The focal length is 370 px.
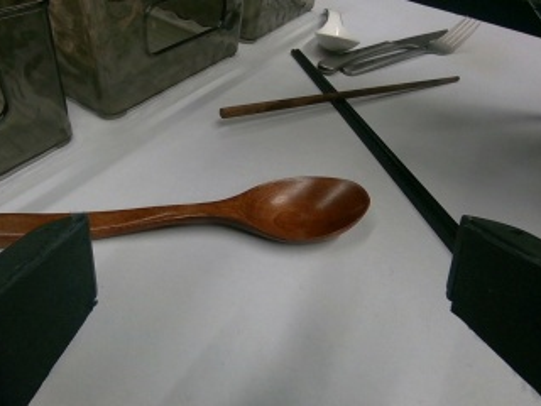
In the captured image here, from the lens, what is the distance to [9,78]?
157 mm

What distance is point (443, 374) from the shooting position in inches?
6.12

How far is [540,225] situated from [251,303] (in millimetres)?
188

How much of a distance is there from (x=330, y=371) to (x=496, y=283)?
0.089 m

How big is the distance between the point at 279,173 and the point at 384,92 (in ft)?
0.483

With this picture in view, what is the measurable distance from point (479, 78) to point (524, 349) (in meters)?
0.365

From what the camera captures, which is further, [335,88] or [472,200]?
[335,88]

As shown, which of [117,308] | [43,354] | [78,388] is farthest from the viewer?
[117,308]

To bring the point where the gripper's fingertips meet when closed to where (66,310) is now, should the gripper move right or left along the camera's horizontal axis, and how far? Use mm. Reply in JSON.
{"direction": "left", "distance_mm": 42}

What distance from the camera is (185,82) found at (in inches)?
10.76

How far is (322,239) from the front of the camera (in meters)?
0.192

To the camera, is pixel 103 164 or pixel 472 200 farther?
pixel 472 200

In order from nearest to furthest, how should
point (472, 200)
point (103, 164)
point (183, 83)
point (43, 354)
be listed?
1. point (43, 354)
2. point (103, 164)
3. point (472, 200)
4. point (183, 83)

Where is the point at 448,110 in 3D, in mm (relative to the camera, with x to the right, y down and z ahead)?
(146, -76, 315)

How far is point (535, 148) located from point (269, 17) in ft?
0.813

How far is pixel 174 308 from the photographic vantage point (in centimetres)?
15.0

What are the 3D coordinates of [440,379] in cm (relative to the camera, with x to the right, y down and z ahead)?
(6.8, 7.1, 15.4)

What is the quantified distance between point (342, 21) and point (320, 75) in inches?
5.80

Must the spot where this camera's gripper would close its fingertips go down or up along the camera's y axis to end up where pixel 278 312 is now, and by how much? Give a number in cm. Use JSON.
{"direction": "down", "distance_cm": 4.0}

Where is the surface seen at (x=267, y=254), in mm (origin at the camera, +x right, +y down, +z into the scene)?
(-2, 25, 179)

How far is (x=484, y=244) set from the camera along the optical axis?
0.078m

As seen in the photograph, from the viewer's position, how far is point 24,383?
6.2cm

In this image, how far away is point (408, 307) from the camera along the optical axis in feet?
0.573

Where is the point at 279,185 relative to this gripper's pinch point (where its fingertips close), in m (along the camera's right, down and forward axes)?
(0.005, -0.017, 0.081)

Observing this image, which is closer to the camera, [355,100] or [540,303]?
[540,303]

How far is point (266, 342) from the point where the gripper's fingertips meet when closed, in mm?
60

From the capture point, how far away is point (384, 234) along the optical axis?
20.4 centimetres
